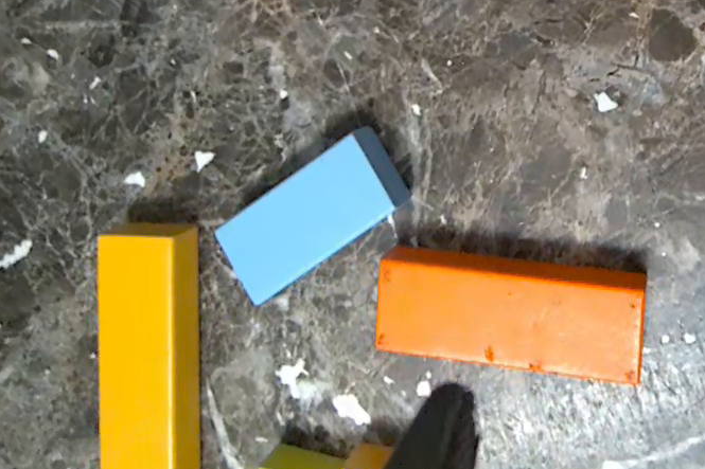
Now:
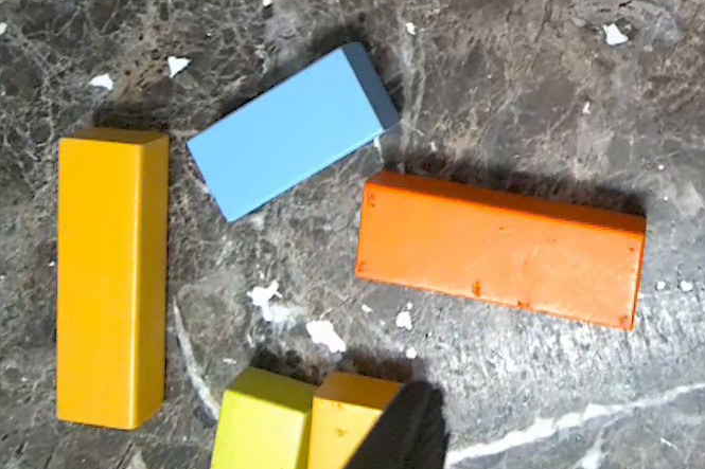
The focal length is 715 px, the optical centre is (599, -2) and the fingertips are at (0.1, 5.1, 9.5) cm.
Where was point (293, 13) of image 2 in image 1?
[307, 103]
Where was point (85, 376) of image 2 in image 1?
[126, 464]
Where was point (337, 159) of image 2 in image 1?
[354, 238]
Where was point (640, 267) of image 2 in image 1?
[643, 322]
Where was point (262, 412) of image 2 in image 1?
out of view
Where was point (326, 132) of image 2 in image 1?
[340, 212]
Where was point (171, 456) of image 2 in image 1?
out of view
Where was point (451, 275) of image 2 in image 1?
[465, 342]
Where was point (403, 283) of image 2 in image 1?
[421, 353]
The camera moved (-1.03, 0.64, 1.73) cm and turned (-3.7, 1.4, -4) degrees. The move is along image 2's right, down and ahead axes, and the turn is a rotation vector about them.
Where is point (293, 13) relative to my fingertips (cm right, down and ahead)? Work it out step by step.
Same point in image 1: (307, 103)
Lens distortion: small, but non-square pixels can throw off triangulation
Estimated depth ≈ 23.3 cm
Right of the camera = (x − centre x) × depth ÷ focal length = (293 − 599) × 23.3 ÷ 715 = -10.0 cm
Down from the camera = (y − centre y) × depth ÷ focal length = (13 − (-2)) × 23.3 ÷ 715 = 0.5 cm
From the fingertips = (right, down, depth) − fingertips = (-10.0, 0.5, 23.3) − (0.1, 5.1, 9.5) = (-10.1, -4.6, 13.8) cm
Would the fingertips close on that exact spot? no
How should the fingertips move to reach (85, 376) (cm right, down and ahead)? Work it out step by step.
Same point in image 1: (126, 464)
Lens distortion: small
With the camera's turn undone = (126, 464) rotated by (3.7, -1.4, 4) degrees = (90, 375)
Parallax in x = 90 − 85 = 5 px, too small to triangulate
Estimated depth ≈ 23.4 cm
Right of the camera ≈ -16.9 cm
Down from the camera ≈ 11.6 cm
From the fingertips = (right, down, depth) − fingertips = (-16.9, 11.6, 23.4) − (0.1, 5.1, 9.5) = (-17.0, 6.5, 13.9) cm
Would the fingertips close on that exact spot? no
